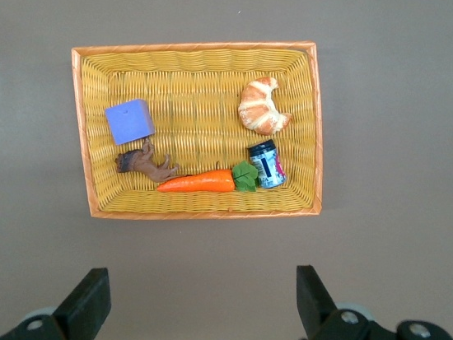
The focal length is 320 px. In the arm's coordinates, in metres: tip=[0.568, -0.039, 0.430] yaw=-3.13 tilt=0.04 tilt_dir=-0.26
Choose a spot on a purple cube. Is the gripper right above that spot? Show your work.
Purple cube: at (130, 123)
Going straight down, the gripper lands at: (225, 163)
Error right in the image: about -0.151 m
Error up in the image: about 0.076 m
Image right, in the arm's axes = (cos(yaw), sin(yaw)) = (cos(-3.13), sin(-3.13)) = (-1.000, -0.012)
Image up, in the arm's axes = (-sin(yaw), cos(yaw)) = (0.012, -1.000)
Move = error right * image right + error up * image up = -0.151 * (-1.000, -0.012) + 0.076 * (0.012, -1.000) = (0.152, -0.074) m
Goal = tip + move = (0.568, -0.039) + (0.152, -0.074) = (0.720, -0.113) m
Distance to move = sqrt(0.152^2 + (-0.074)^2) = 0.169 m
Lined up (within 0.02 m)? 0.169 >= 0.02, so no
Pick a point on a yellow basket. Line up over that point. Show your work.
Yellow basket: at (191, 84)
Going straight down, the gripper lands at: (225, 163)
Error right in the image: about -0.058 m
Error up in the image: about 0.143 m
Image right, in the arm's axes = (cos(yaw), sin(yaw)) = (cos(-3.13), sin(-3.13)) = (-1.000, -0.012)
Image up, in the arm's axes = (-sin(yaw), cos(yaw)) = (0.012, -1.000)
Move = error right * image right + error up * image up = -0.058 * (-1.000, -0.012) + 0.143 * (0.012, -1.000) = (0.060, -0.142) m
Goal = tip + move = (0.568, -0.039) + (0.060, -0.142) = (0.628, -0.181) m
Distance to move = sqrt(0.060^2 + (-0.142)^2) = 0.154 m
Lined up already (within 0.02 m)? 0.154 >= 0.02, so no
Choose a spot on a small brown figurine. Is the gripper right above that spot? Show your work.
Small brown figurine: at (136, 160)
Going straight down, the gripper lands at: (225, 163)
Error right in the image: about -0.154 m
Error up in the image: about 0.012 m
Image right, in the arm's axes = (cos(yaw), sin(yaw)) = (cos(-3.13), sin(-3.13)) = (-1.000, -0.012)
Image up, in the arm's axes = (-sin(yaw), cos(yaw)) = (0.012, -1.000)
Move = error right * image right + error up * image up = -0.154 * (-1.000, -0.012) + 0.012 * (0.012, -1.000) = (0.154, -0.010) m
Goal = tip + move = (0.568, -0.039) + (0.154, -0.010) = (0.722, -0.049) m
Distance to move = sqrt(0.154^2 + (-0.010)^2) = 0.154 m
Lined up (within 0.02 m)? 0.154 >= 0.02, so no
